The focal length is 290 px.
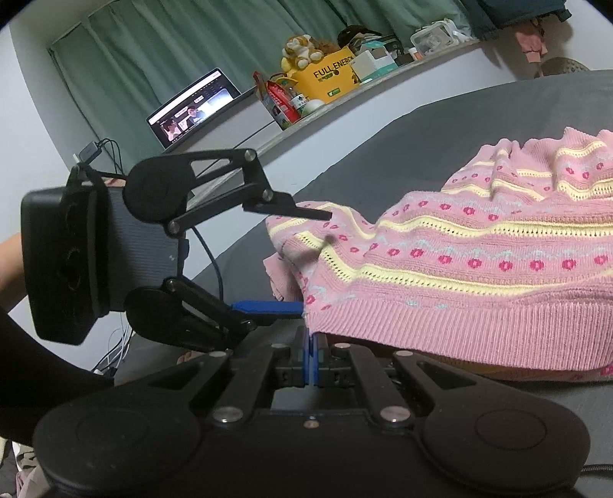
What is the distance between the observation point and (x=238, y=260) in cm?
54.3

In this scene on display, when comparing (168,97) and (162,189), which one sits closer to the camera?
(162,189)

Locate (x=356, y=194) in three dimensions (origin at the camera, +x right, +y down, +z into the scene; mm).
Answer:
(73, -116, 447)

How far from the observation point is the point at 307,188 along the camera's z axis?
2.234 feet

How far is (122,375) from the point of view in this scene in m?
0.419

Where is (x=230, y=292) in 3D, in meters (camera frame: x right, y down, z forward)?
(-0.126, 0.042, 0.435)

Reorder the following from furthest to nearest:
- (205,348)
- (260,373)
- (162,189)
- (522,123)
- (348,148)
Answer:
1. (348,148)
2. (522,123)
3. (205,348)
4. (162,189)
5. (260,373)

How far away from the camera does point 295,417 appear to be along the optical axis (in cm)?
5.8

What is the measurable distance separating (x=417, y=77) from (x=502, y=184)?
0.891m

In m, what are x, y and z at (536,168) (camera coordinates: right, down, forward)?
(0.209, -0.091, 0.193)

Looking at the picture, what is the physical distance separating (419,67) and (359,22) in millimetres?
787

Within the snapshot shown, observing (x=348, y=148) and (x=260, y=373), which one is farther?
(x=348, y=148)

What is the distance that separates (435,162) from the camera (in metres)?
0.372

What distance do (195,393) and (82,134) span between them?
1.348m

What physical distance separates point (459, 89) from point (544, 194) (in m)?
1.077

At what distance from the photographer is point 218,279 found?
0.529m

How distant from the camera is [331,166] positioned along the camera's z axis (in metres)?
0.731

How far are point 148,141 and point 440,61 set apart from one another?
4.082ft

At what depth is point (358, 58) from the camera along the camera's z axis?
986mm

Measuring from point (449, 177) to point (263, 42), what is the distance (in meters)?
1.342

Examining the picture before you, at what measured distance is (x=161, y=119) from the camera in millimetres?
722

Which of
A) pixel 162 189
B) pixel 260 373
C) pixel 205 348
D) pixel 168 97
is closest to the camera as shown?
pixel 260 373

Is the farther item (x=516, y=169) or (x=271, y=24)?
(x=271, y=24)
